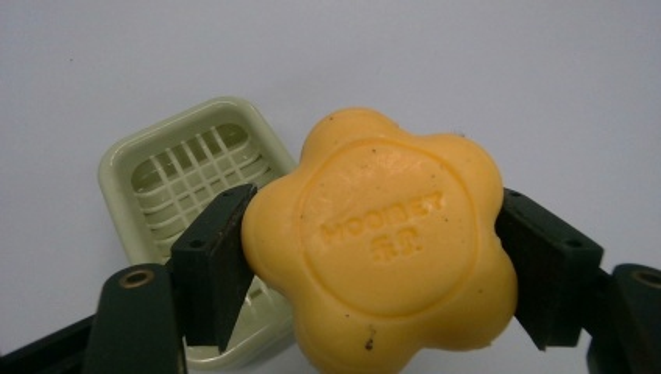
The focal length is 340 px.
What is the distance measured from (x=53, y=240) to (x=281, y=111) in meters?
0.145

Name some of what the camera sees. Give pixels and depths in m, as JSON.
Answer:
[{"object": "pale green soap dish", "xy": [190, 179], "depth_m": 0.180}]

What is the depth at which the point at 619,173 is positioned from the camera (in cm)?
21.1

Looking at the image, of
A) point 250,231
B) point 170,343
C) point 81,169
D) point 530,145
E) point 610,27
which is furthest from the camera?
point 610,27

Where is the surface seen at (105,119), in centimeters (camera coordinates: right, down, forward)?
(-14.3, -4.3, 21.3)

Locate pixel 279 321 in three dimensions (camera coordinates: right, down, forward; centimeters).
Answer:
(-2.1, 5.5, 13.7)

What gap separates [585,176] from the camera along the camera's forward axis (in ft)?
0.685

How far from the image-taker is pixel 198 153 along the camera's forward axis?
18.7cm

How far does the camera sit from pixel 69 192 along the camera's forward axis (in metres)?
0.190

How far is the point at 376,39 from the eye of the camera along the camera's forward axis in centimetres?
25.4

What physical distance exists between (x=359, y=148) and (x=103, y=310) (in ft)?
0.182

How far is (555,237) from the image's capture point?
6.8 centimetres

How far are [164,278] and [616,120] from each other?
0.943 feet

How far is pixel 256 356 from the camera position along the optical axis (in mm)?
158

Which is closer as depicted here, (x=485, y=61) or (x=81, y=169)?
(x=81, y=169)

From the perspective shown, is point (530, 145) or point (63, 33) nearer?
point (530, 145)

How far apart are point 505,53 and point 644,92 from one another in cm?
10.0

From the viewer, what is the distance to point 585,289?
0.066 meters
